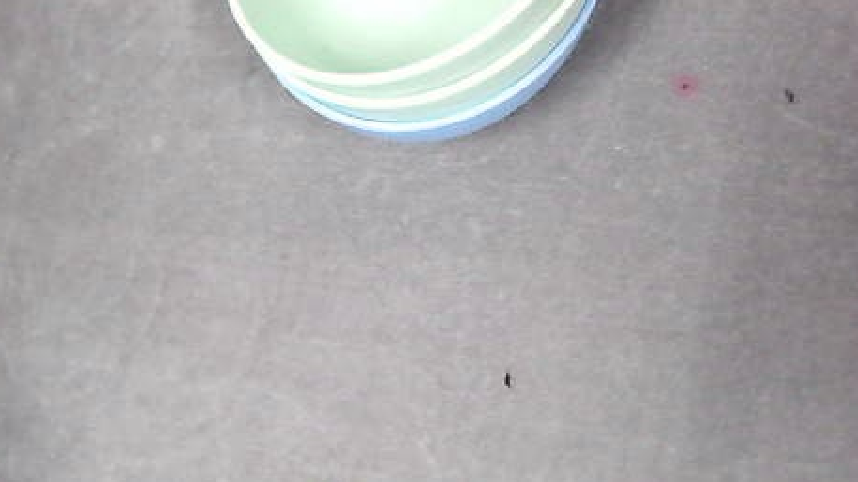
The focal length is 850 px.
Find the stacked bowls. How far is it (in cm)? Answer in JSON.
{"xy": [420, 2], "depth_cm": 36.7}
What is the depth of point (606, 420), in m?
0.32
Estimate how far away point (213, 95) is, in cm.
39.4
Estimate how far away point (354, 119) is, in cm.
31.3
